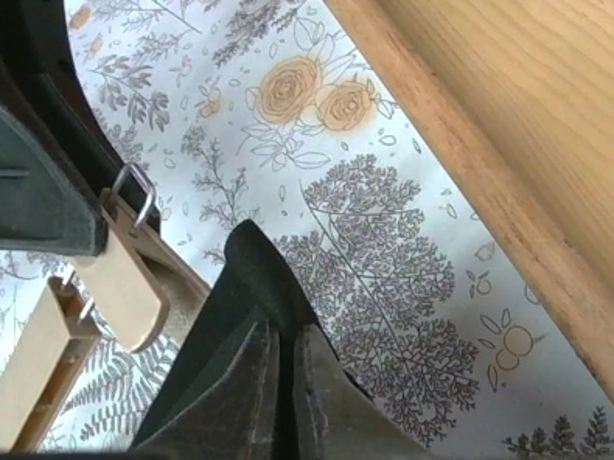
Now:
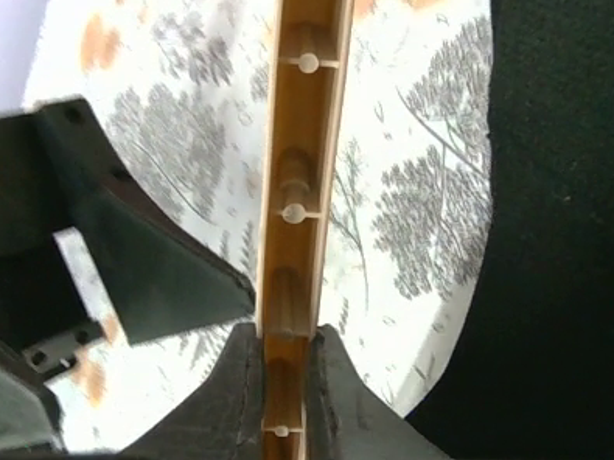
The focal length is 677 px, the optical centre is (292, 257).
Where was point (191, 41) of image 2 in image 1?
[136, 84]
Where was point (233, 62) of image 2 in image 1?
[171, 116]
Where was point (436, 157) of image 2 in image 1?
[315, 239]
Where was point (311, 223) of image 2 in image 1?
moved
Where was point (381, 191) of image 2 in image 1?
hidden
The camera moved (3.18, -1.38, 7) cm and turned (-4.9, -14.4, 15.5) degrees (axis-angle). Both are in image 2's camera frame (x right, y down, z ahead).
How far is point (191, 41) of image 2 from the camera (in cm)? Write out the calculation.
Match in image 1: (136, 84)
Lens distortion: small
Without the rotation = (136, 84) rotated by (4.9, 14.4, -15.5) degrees = (258, 54)
Parallax in x = 258 - 191 = 67 px
Pixels from centre = 258 - 292 = -34 px
Depth = (focal length * move right - pixels from centre * move ahead) / parallax = (677 * 3.18 - (-34) * 7) / 67 = (2152.86 - (-238)) / 67 = 2390.86 / 67 = 35.7 cm
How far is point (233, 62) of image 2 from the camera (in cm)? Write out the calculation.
Match in image 1: (171, 116)
Lens distortion: small
Without the rotation = (171, 116) rotated by (4.9, 14.4, -15.5) degrees = (299, 73)
Parallax in x = 299 - 233 = 66 px
Pixels from centre = 299 - 292 = 7 px
Depth = (focal length * move right - pixels from centre * move ahead) / parallax = (677 * 3.18 - 7 * 7) / 66 = (2152.86 - 49) / 66 = 2103.86 / 66 = 31.9 cm
